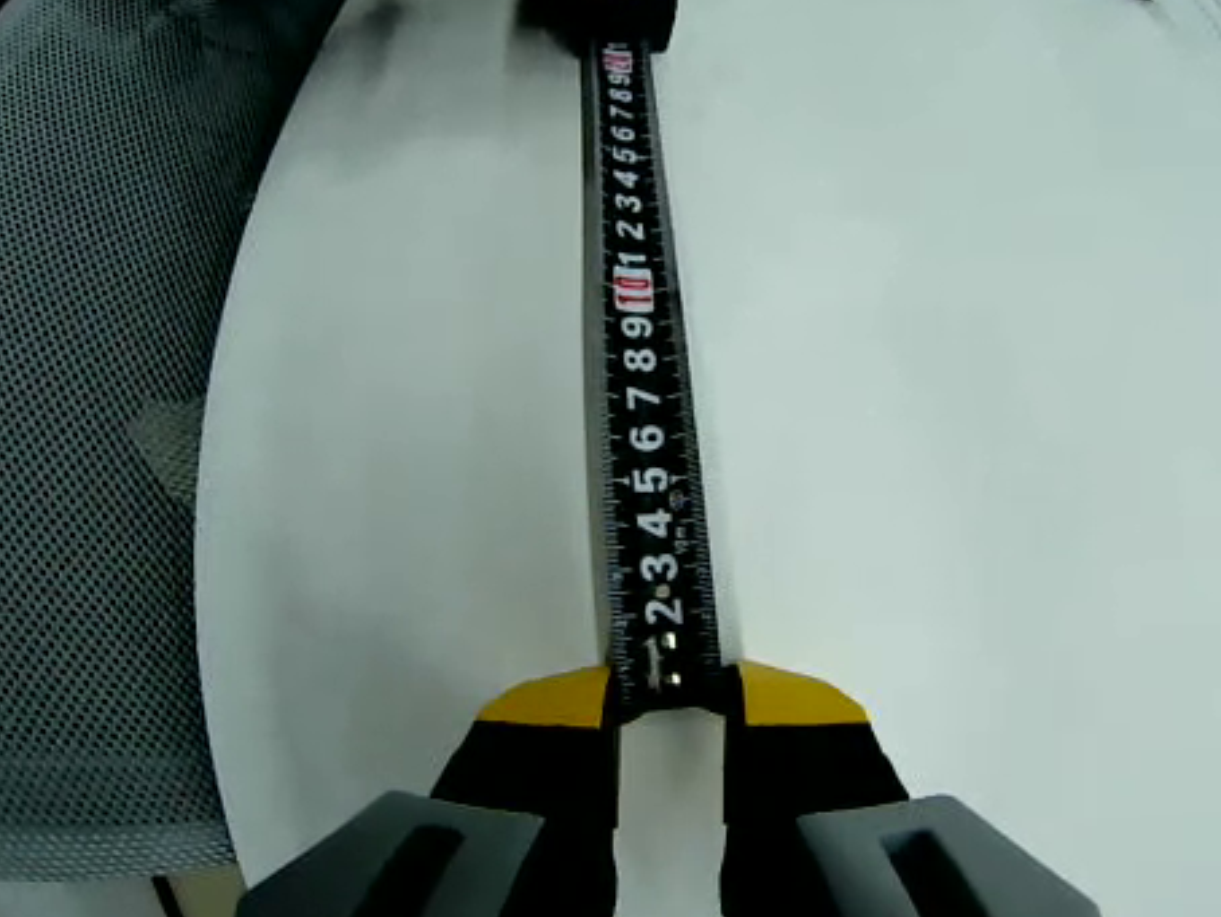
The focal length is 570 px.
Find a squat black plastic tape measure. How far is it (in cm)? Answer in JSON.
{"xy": [662, 641], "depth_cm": 10.9}
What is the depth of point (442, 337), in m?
0.155
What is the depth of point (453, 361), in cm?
15.3
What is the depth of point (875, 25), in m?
0.206
